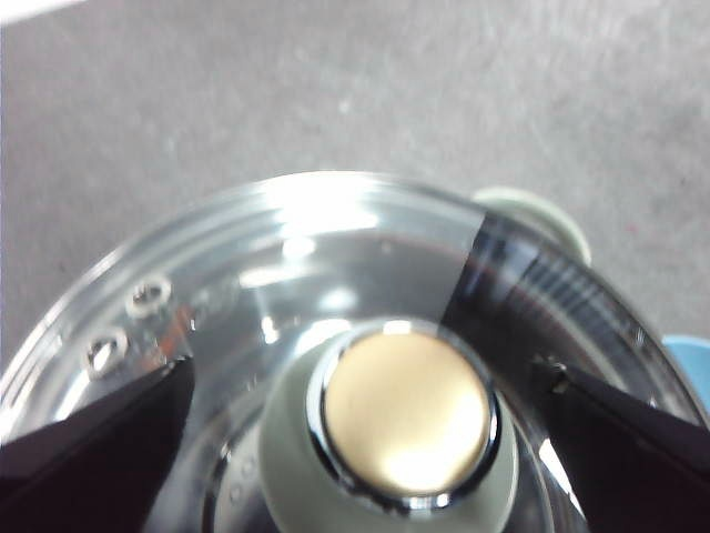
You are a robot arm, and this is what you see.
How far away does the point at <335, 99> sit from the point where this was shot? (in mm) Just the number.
468
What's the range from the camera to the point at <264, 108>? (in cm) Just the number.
45.2
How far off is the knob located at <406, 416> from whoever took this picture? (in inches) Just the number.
4.7
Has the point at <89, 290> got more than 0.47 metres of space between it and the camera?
no
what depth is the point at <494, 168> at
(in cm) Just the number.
43.8
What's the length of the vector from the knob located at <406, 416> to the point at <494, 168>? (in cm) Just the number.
35.6
